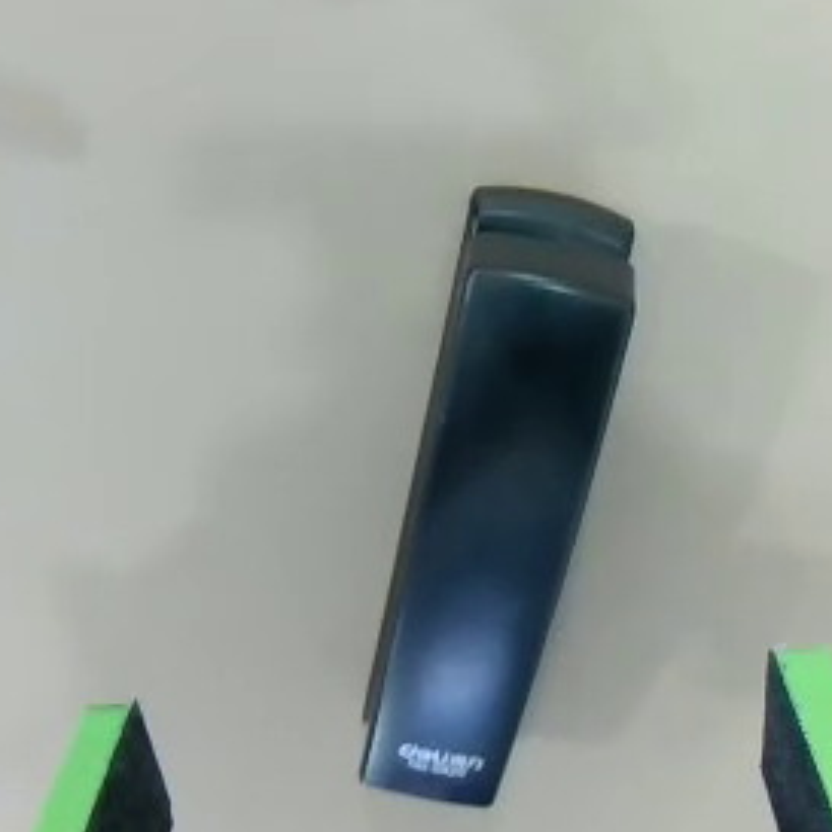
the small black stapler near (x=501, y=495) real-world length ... 12 centimetres
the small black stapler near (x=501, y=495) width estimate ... 3 centimetres
